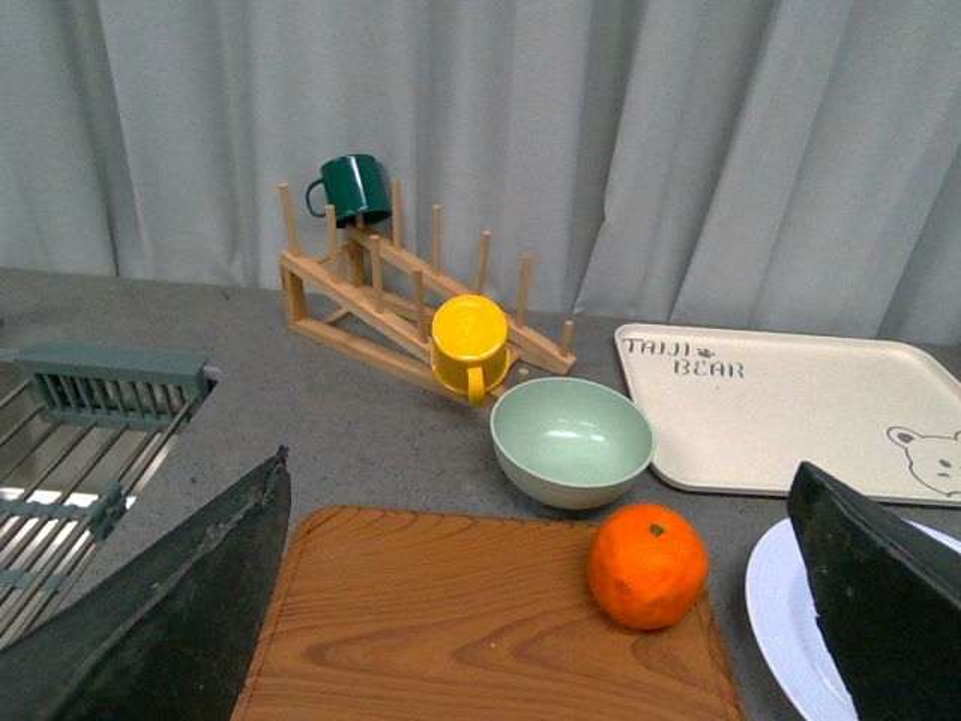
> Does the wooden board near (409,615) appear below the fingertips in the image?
Yes.
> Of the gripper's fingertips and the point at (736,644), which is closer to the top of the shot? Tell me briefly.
The gripper's fingertips are closer to the top edge than the point at (736,644).
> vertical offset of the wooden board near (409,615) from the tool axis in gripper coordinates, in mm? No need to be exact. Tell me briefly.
Move 266 millimeters down.
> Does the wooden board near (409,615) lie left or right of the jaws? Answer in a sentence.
Horizontally, the wooden board near (409,615) is offset from the gripper to the left.
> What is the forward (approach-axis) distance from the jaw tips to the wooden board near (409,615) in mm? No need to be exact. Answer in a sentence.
The forward offset of the wooden board near (409,615) from the gripper's fingertips along the tool axis is 182 millimeters.
